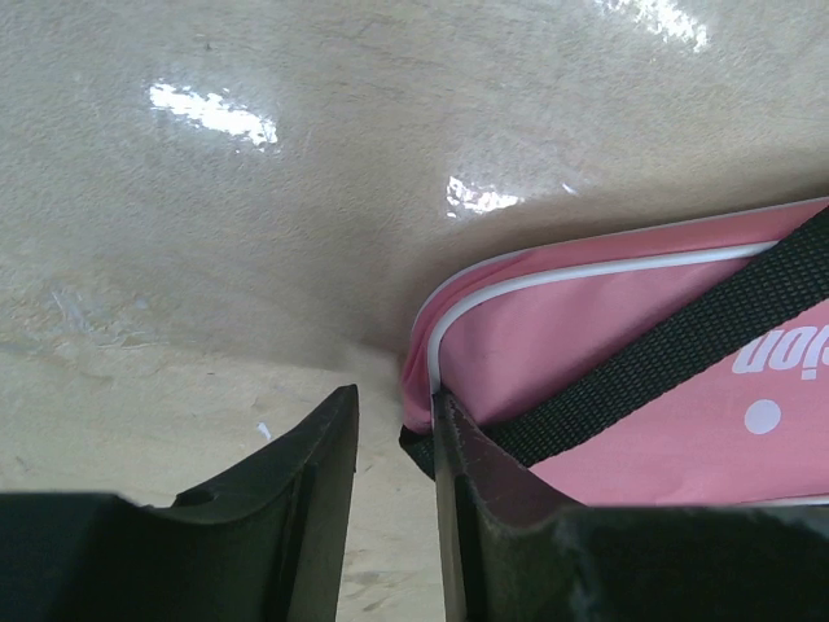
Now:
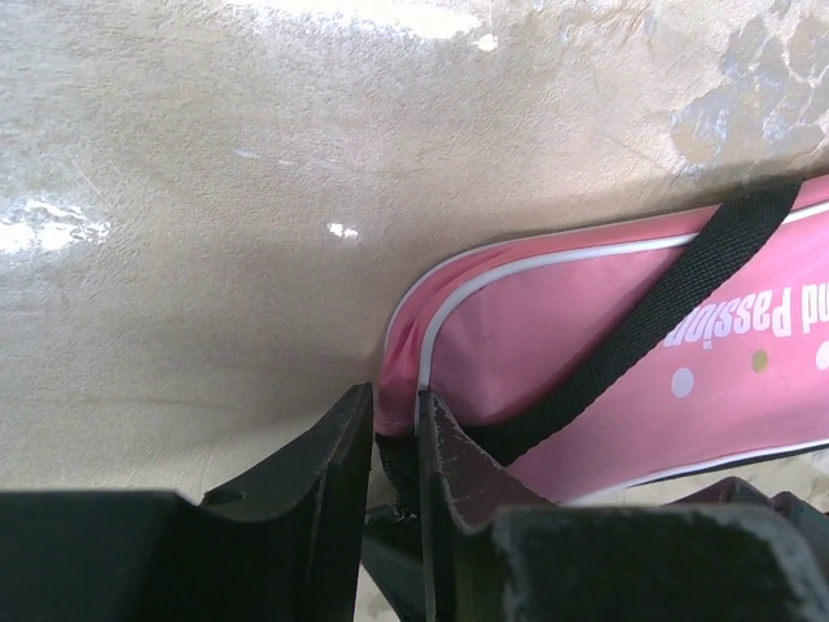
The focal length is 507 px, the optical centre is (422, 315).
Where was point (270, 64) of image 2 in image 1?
[628, 126]
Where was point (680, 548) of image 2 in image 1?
on the gripper
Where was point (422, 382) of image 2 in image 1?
moved
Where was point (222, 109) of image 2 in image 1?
[573, 152]
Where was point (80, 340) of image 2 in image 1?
[383, 295]
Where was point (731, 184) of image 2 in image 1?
out of view
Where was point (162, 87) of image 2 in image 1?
[538, 125]
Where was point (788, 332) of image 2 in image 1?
out of view
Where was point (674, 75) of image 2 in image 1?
out of view
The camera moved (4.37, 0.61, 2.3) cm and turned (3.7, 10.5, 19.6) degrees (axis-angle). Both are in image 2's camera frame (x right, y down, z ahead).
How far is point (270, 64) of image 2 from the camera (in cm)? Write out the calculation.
Same point in image 1: (628, 126)
Lens distortion: small
Corrected for the turn = (628, 126) rotated by (-3.7, -10.5, -19.6) degrees = (461, 130)
Parallax in x = 461 - 270 = 191 px
Pixels from centre = 461 - 422 = 39 px
Depth = (focal length × move right - pixels from centre × move ahead) / parallax = (507 × 4.37 - 39 × 2.3) / 191 = (2215.59 - 89.7) / 191 = 2125.89 / 191 = 11.1 cm
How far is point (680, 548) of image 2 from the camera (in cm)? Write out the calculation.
Same point in image 1: it moves with the camera, so can't triangulate
Depth ≈ 3.1 cm
